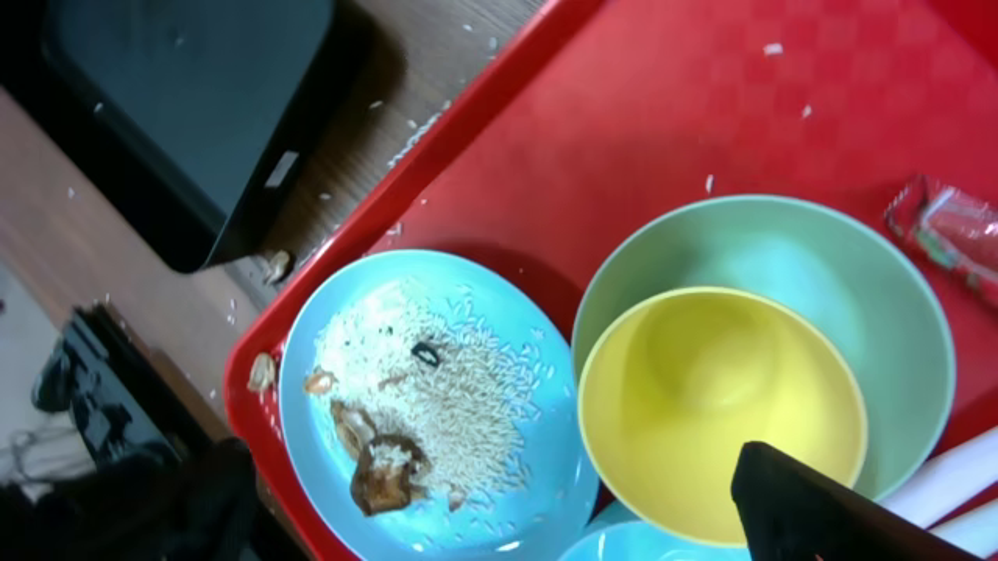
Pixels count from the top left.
the red serving tray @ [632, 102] relative to the jaws, all three axes please
Answer: Right by 0.060 m, then up by 0.050 m, then forward by 0.165 m.
